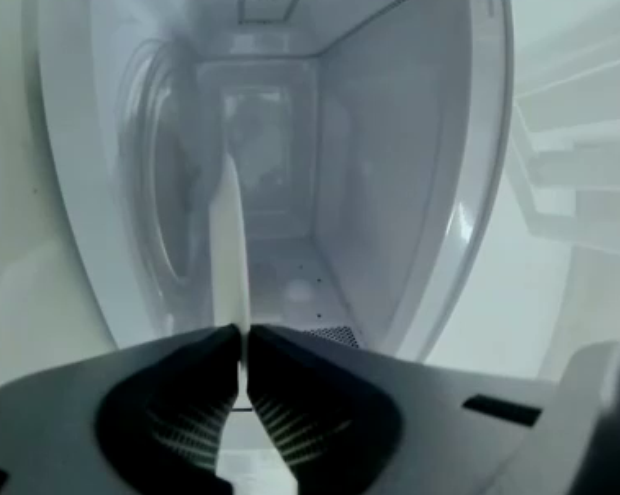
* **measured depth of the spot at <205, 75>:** 23 cm
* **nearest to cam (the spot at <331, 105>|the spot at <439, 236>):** the spot at <439, 236>
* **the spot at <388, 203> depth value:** 19 cm
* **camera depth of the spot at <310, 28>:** 19 cm
